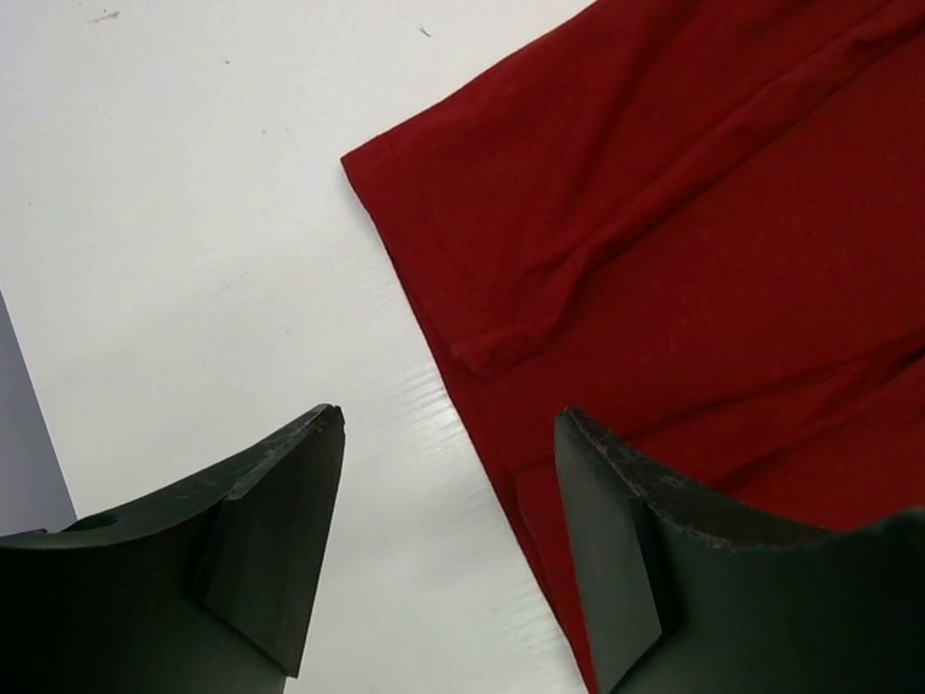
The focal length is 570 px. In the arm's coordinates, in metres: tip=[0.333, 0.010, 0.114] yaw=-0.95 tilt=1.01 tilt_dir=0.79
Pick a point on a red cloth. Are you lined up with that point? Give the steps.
Red cloth: at (651, 227)
Spot straight below the gripper: (514, 413)
Gap right in the image ≈ 0.059 m
Gap up in the image ≈ 0.076 m
Image right, in the arm's axes = (cos(yaw), sin(yaw)) = (cos(-0.95), sin(-0.95)) = (0.582, -0.813)
Image up, in the arm's axes = (-sin(yaw), cos(yaw)) = (0.813, 0.582)
Move = gap right · image right + gap up · image up = 0.059 · (0.582, -0.813) + 0.076 · (0.813, 0.582) = (0.096, -0.004) m
Target = tip + move = (0.333, 0.010) + (0.096, -0.004) = (0.429, 0.006) m
Length of the move = √(0.096² + (-0.004)²) = 0.096 m
Lined up (within 0.02 m)? 0.096 ≥ 0.02, so no
